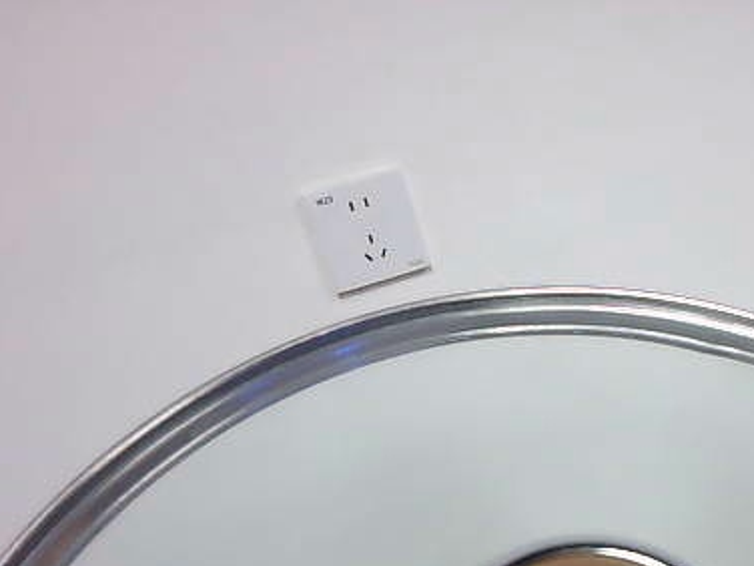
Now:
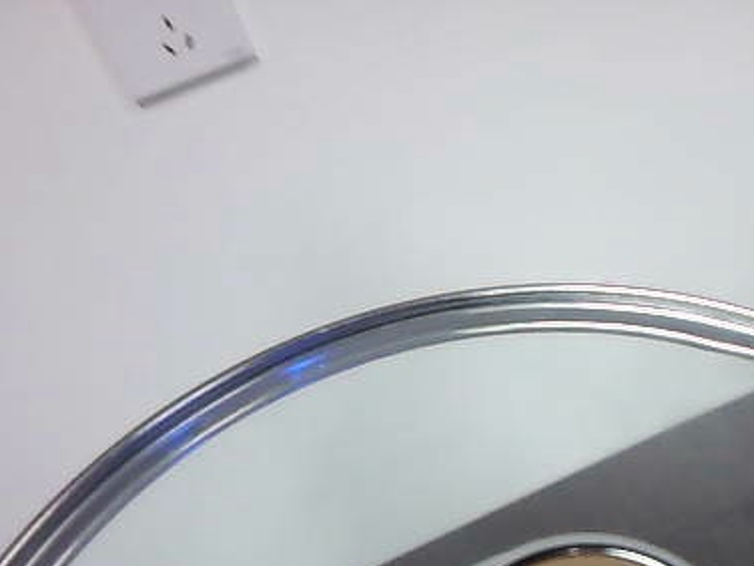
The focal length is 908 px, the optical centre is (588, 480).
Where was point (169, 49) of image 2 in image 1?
[368, 257]
